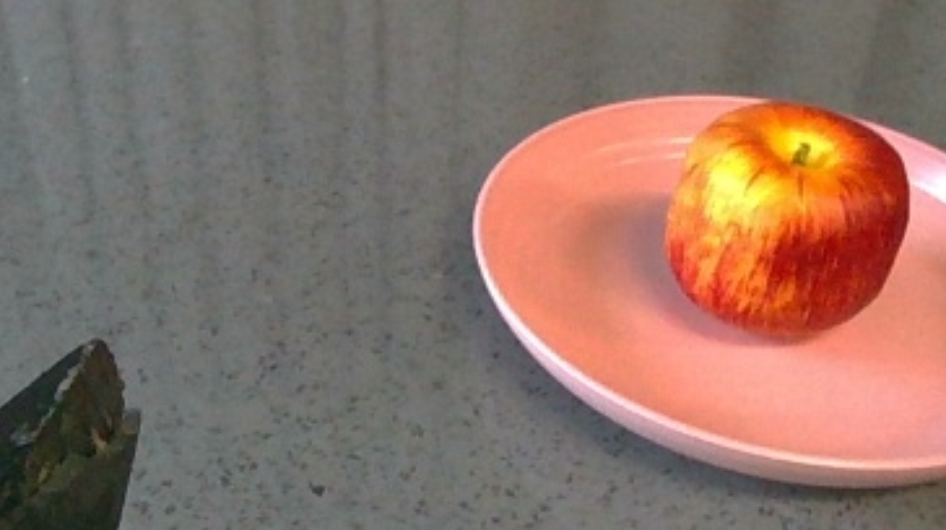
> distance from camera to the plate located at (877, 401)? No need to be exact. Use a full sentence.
Seen from the camera, the plate located at (877, 401) lies at a depth of 309 mm.
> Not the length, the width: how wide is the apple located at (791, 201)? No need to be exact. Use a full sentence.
Measured across, the apple located at (791, 201) comes to 66 mm.
